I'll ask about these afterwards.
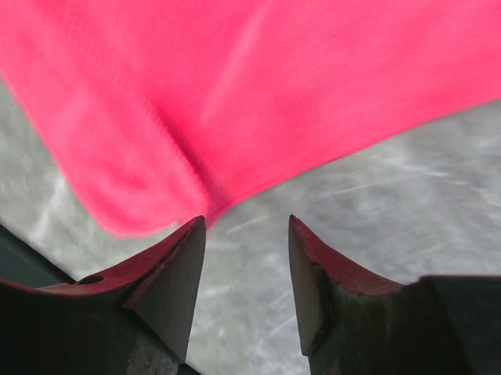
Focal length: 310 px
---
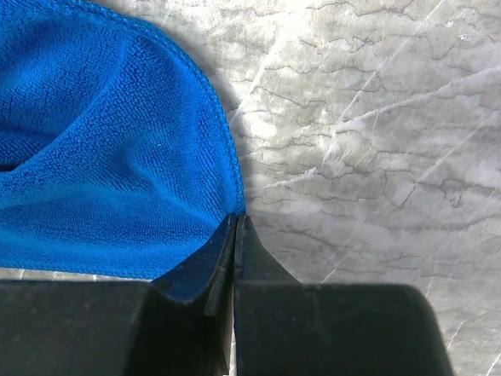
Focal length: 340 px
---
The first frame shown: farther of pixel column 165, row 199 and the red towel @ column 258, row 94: Pixel column 165, row 199
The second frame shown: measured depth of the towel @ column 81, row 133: 13.4cm
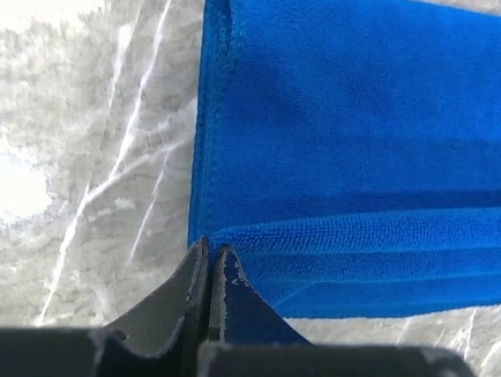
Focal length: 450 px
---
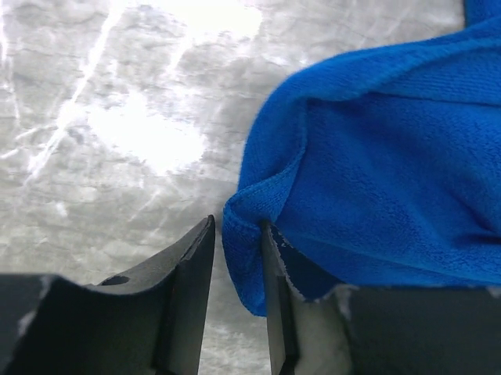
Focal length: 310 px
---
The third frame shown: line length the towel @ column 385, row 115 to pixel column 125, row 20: 13.0cm
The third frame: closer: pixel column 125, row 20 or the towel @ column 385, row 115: Pixel column 125, row 20
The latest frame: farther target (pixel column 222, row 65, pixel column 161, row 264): Pixel column 222, row 65
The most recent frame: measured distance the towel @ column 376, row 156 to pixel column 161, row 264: 10.2cm
